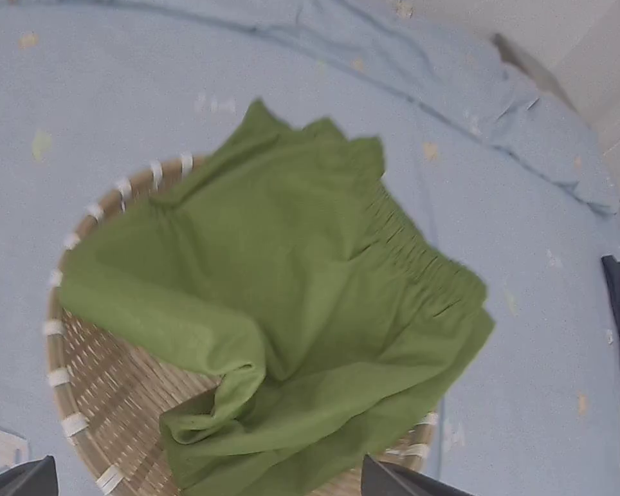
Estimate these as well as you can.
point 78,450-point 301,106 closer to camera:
point 78,450
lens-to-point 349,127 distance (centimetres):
46.5
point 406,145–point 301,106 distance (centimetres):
16.6
